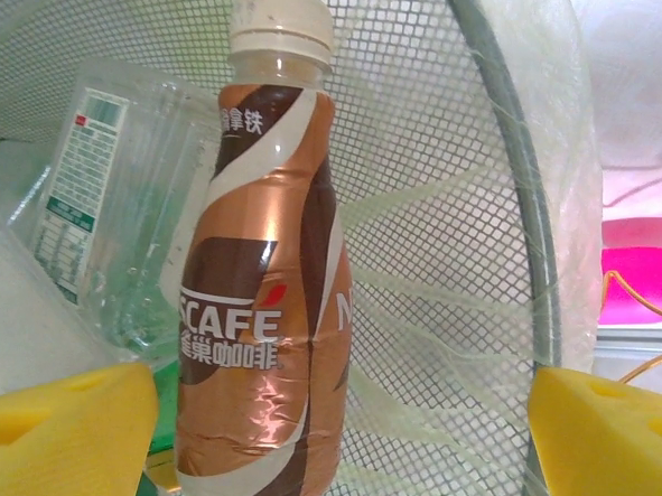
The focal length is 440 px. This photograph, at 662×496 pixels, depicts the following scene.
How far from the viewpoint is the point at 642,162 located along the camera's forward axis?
1.170 ft

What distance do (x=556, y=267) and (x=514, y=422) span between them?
0.159 feet

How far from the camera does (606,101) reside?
312mm

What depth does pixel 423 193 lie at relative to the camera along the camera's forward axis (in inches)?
5.87

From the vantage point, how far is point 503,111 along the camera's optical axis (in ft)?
0.442

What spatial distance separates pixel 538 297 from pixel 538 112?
5.7 cm

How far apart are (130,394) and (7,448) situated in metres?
0.025

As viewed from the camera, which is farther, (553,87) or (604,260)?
(604,260)

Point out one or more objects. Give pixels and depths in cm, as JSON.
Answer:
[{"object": "copper-brown coffee bottle", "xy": [260, 298], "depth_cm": 12.7}]

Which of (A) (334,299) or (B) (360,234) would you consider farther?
(B) (360,234)

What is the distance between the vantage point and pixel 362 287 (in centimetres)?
16.1

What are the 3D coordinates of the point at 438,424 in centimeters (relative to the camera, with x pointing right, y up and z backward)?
(3.4, -5.6, -13.8)

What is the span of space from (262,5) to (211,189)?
0.184 feet

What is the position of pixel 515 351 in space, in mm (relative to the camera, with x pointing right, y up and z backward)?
(57, -32, -134)

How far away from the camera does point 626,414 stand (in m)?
0.069

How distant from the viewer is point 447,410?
139 millimetres

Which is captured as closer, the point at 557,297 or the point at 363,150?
the point at 557,297

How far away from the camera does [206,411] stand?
133 millimetres
